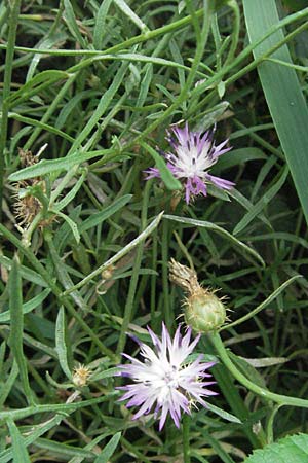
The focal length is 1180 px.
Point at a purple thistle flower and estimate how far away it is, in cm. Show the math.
Location: (166, 377)
Endpoints: (136, 419), (197, 335)
Apparent size = sqrt((197 - 136)^2 + (419 - 335)^2) = 104 px
True size: about 3.4 cm
Distance from the camera = focal length * true size / apparent size = 1180 * 3.4 / 104 = 38.6 cm
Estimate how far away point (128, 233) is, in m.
0.504
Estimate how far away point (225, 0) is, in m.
0.347
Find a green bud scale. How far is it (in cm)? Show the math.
Location: (204, 311)
Endpoints: (192, 292), (217, 328)
Apparent size = sqrt((217 - 192)^2 + (328 - 292)^2) = 44 px
True size: about 1.5 cm
Distance from the camera = focal length * true size / apparent size = 1180 * 1.5 / 44 = 40.2 cm
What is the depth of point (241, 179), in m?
0.535
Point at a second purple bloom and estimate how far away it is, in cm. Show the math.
Location: (193, 161)
Endpoints: (171, 128), (221, 188)
Apparent size = sqrt((221 - 171)^2 + (188 - 128)^2) = 78 px
True size: about 2.9 cm
Distance from the camera = focal length * true size / apparent size = 1180 * 2.9 / 78 = 43.9 cm
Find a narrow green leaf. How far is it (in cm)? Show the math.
Location: (17, 325)
Endpoints: (14, 256), (28, 402)
Apparent size = sqrt((28 - 14)^2 + (402 - 256)^2) = 147 px
True size: about 4.4 cm
Distance from the camera = focal length * true size / apparent size = 1180 * 4.4 / 147 = 35.3 cm
